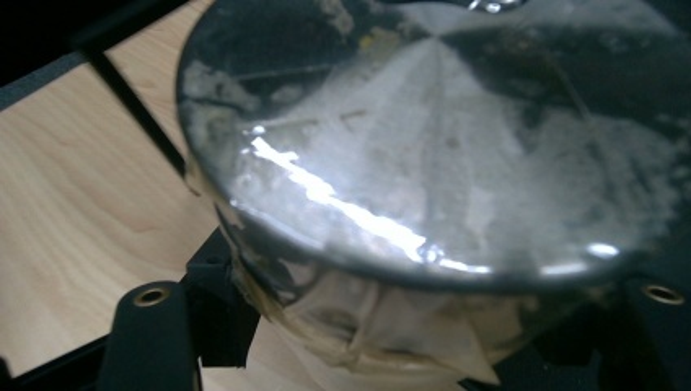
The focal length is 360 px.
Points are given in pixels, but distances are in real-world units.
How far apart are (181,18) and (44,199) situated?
0.245 meters

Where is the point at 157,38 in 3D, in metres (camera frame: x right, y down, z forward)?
(-0.207, -0.173, 0.388)

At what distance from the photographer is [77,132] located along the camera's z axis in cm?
32.0

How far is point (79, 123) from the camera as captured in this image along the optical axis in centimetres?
32.6

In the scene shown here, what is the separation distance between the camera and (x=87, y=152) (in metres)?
0.309

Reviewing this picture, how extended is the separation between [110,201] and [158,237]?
0.058m

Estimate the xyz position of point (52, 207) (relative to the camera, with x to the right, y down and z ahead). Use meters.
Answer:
(-0.234, 0.010, 0.282)

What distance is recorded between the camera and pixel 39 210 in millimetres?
281

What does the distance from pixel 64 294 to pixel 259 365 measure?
15.0 cm

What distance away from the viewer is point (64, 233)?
0.270m

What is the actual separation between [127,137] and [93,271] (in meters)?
0.124

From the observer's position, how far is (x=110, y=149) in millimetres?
311

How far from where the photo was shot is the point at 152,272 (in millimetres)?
254

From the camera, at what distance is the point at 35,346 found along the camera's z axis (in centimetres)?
23.1

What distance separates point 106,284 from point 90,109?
0.183 metres

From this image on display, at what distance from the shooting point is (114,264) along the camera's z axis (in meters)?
0.258

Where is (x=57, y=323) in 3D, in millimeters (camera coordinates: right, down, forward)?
(-194, 87, 237)
